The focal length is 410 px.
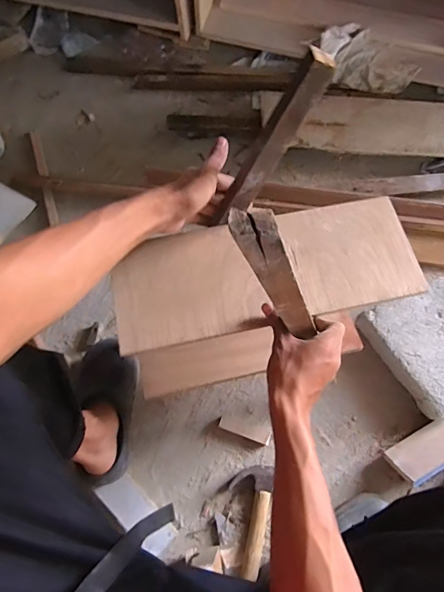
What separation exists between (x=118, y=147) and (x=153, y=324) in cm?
72.6

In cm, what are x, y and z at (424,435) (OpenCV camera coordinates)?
(38.9, 26.8, 73.3)

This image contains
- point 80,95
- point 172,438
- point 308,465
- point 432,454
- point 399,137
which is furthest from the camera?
point 80,95

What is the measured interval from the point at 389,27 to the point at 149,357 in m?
1.122

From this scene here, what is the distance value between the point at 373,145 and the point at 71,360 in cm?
86.7

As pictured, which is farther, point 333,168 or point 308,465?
point 333,168

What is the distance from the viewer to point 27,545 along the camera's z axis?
0.397 m

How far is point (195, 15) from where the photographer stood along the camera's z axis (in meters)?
1.149

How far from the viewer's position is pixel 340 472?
0.743 m

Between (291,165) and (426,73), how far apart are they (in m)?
0.483

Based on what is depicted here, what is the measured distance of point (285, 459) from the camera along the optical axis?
1.280 ft

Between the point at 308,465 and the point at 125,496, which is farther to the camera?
the point at 125,496

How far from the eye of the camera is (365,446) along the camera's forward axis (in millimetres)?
766

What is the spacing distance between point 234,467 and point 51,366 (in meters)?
0.381

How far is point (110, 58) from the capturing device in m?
1.209

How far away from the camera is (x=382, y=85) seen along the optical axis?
1.121 metres

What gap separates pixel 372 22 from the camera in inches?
44.67

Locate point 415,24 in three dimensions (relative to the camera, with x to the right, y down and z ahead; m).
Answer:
(0.541, -0.752, 1.142)

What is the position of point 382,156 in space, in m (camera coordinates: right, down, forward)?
(0.415, -0.356, 1.040)

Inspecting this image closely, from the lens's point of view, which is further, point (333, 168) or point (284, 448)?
point (333, 168)

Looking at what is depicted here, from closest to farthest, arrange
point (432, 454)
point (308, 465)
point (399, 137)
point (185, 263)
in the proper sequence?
point (308, 465) → point (185, 263) → point (432, 454) → point (399, 137)

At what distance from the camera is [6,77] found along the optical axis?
1.194 m

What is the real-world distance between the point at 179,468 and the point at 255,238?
61.9cm
